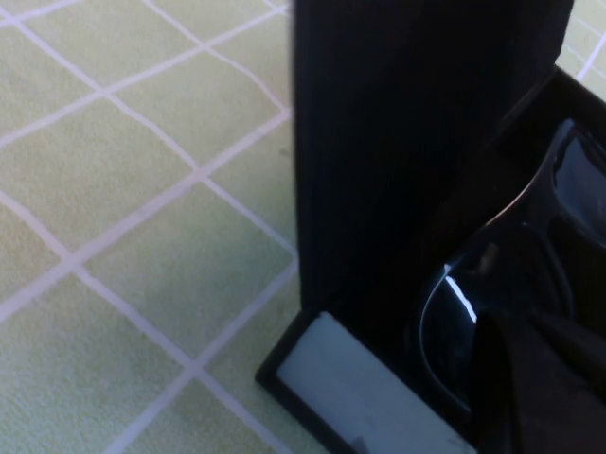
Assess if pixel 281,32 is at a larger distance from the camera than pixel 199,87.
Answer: Yep.
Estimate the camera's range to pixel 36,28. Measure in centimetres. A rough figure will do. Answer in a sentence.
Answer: I'd estimate 18 cm.
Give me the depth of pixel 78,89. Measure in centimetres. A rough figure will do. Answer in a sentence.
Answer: I'd estimate 17 cm.
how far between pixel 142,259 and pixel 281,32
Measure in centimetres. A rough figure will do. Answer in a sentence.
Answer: I get 12 cm.
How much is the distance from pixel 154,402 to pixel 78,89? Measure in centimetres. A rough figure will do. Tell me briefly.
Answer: About 10 cm, straight-line.
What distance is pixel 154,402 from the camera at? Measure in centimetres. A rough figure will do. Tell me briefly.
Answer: 13 cm or so.
